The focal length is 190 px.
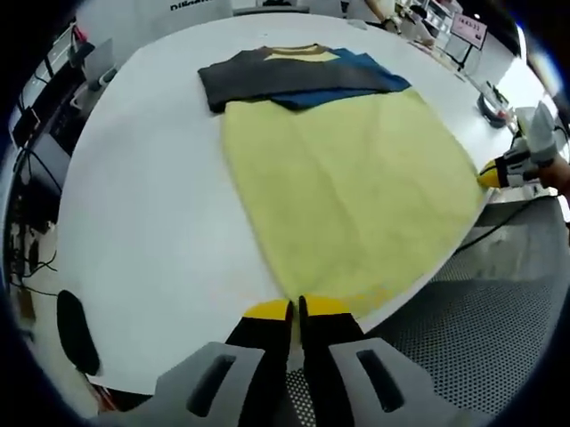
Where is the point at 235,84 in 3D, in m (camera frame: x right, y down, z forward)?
(-0.071, -0.172, 0.200)

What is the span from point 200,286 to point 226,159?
11.1 cm

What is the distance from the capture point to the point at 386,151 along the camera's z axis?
182 millimetres

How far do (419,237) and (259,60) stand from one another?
1.114 feet

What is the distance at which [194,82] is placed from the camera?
21.5 cm

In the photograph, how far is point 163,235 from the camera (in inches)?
5.19

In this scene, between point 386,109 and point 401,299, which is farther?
point 386,109

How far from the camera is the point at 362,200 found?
157 millimetres

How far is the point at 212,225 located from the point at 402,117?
280 millimetres

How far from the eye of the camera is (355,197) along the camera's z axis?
0.157 meters

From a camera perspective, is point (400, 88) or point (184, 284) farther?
point (400, 88)

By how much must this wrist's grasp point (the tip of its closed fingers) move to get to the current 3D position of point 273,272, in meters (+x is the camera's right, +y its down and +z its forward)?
(-0.009, -0.008, 0.006)

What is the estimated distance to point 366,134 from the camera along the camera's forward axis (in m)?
0.188

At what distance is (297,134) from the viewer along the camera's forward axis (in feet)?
0.584

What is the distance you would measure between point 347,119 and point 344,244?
0.147 m

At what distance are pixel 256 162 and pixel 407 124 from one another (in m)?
0.219

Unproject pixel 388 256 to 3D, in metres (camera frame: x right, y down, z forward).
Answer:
(0.083, 0.036, 0.140)

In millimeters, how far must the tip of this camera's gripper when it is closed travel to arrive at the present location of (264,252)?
30

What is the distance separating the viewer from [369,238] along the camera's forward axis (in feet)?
0.474

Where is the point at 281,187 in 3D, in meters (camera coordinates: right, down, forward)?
(-0.006, -0.022, 0.155)

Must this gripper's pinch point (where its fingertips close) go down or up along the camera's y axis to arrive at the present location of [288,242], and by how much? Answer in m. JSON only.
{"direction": "up", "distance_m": 0.029}

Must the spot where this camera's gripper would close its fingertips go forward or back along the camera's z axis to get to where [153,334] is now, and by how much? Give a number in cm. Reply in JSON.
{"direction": "back", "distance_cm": 2.4}

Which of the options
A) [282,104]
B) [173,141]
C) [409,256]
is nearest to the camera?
[409,256]

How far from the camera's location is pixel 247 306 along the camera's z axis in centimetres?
12.0

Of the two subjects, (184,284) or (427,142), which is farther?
(427,142)

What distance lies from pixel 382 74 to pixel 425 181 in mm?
254

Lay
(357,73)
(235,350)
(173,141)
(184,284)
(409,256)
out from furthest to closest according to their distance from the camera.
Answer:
(357,73) → (173,141) → (409,256) → (184,284) → (235,350)
